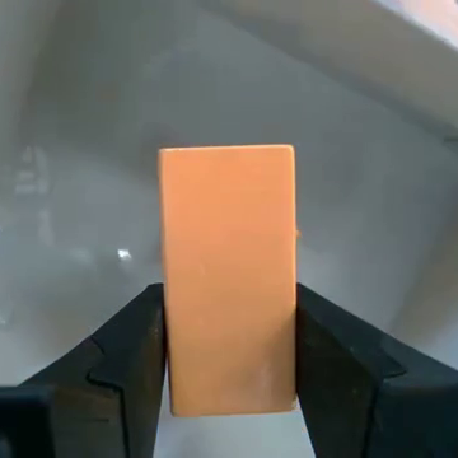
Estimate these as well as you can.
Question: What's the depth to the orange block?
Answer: I'd estimate 8.9 centimetres.

